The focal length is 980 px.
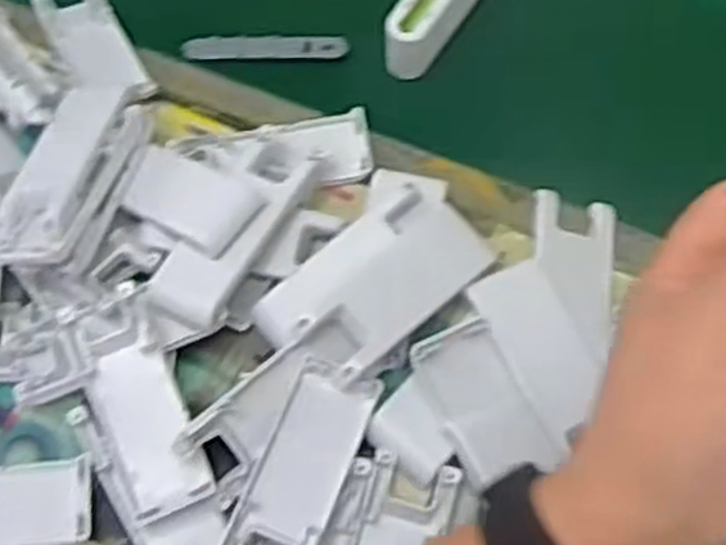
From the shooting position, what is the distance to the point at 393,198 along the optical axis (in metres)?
0.483

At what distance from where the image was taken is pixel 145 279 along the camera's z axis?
1.543 feet

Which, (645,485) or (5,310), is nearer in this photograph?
(645,485)

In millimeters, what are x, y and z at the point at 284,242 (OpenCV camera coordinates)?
(-39, -15, 481)

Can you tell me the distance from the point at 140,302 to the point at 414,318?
12.8cm

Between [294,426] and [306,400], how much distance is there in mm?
13

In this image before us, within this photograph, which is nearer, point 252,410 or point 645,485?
point 645,485

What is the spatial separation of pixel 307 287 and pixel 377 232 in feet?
0.145

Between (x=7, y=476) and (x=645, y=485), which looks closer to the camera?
(x=645, y=485)

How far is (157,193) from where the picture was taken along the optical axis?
47.8 centimetres

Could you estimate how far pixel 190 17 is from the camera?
0.615 m

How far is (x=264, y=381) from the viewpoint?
0.444 m

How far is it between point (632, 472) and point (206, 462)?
210 mm

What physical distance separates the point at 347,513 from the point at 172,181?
0.181m

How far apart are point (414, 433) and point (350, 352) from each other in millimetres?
47

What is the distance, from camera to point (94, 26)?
56.4cm

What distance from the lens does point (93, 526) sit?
1.409 ft

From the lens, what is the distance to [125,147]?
19.56 inches

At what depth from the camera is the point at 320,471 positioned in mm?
428

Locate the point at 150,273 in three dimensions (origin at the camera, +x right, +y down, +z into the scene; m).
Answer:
(-0.103, 0.000, 0.467)

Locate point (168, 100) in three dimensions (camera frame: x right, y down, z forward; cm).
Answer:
(-10.9, -9.6, 54.0)
